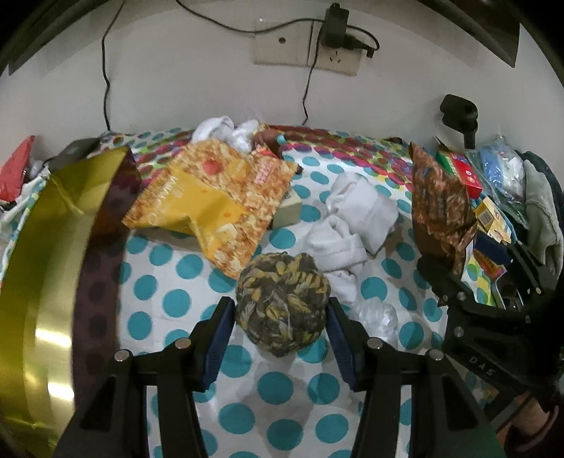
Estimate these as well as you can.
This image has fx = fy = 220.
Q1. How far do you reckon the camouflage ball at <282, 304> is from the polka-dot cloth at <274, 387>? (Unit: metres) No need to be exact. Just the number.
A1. 0.08

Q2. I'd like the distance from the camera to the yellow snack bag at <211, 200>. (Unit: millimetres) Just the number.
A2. 169

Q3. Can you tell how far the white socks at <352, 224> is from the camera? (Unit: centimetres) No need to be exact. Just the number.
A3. 18

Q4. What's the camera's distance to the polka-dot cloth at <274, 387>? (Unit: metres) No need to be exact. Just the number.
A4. 0.12

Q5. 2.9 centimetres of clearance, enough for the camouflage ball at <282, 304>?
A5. no

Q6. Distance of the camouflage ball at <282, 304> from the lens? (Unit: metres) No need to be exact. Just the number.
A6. 0.09

